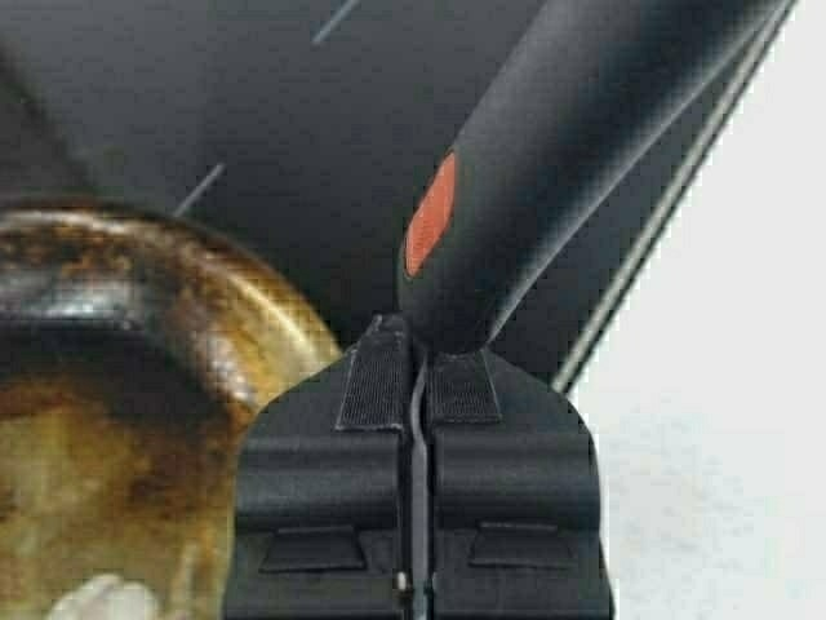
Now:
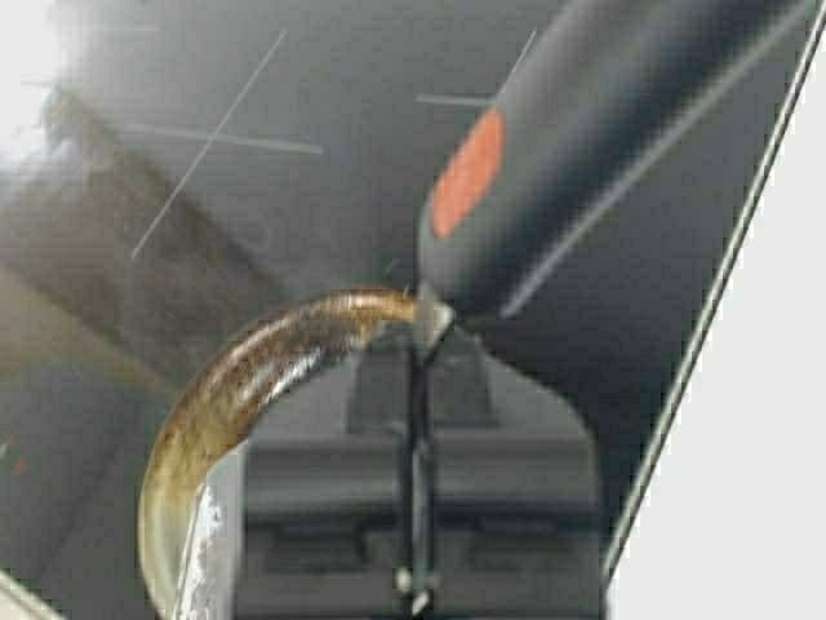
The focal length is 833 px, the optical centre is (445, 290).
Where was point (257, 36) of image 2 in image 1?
out of view
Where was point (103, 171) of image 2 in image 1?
out of view
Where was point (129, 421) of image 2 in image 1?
out of view
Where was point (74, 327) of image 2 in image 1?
out of view
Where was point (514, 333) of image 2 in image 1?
[357, 265]
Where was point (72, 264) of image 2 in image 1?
out of view
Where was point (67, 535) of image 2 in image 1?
out of view
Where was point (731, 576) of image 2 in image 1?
out of view
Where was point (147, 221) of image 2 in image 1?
out of view
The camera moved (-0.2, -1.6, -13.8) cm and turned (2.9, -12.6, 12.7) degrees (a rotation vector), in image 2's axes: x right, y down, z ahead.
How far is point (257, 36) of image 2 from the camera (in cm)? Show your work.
In image 1: out of view, so can't triangulate
Depth ≈ 66.2 cm
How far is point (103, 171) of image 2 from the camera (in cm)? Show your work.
In image 1: out of view, so can't triangulate
Depth ≈ 65.6 cm
